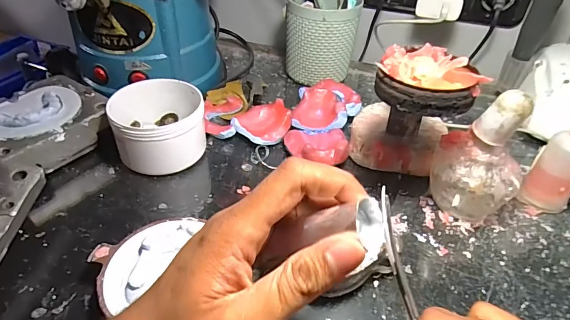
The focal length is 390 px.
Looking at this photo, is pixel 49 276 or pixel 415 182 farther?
pixel 415 182

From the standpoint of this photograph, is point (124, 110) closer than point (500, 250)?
No

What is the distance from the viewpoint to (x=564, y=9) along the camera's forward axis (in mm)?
505

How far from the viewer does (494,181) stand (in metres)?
0.332

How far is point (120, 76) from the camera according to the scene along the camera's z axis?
0.434m

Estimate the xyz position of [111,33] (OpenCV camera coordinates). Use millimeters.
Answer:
(-185, -135, 411)

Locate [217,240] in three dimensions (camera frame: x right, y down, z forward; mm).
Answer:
(-31, 37, 179)

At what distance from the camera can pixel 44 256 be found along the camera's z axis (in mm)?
319

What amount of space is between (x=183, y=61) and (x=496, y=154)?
33.5 centimetres

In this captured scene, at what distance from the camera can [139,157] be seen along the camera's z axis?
376 millimetres

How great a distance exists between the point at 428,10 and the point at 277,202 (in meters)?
0.408

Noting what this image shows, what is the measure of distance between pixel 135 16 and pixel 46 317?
28.6 cm

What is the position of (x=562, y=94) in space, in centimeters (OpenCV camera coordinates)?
(31.2, -7.4, 44.6)

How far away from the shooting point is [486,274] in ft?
1.070

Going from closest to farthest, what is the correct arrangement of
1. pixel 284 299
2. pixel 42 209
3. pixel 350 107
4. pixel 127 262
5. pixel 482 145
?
1. pixel 284 299
2. pixel 127 262
3. pixel 482 145
4. pixel 42 209
5. pixel 350 107

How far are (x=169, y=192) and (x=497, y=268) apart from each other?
0.982ft

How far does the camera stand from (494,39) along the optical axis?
22.25 inches

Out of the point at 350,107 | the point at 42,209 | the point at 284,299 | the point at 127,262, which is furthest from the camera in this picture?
the point at 350,107

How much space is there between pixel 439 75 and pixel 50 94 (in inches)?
15.35

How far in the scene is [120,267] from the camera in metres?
0.280

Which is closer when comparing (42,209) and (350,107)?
(42,209)

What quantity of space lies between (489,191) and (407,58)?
0.132m

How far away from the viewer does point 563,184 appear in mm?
365
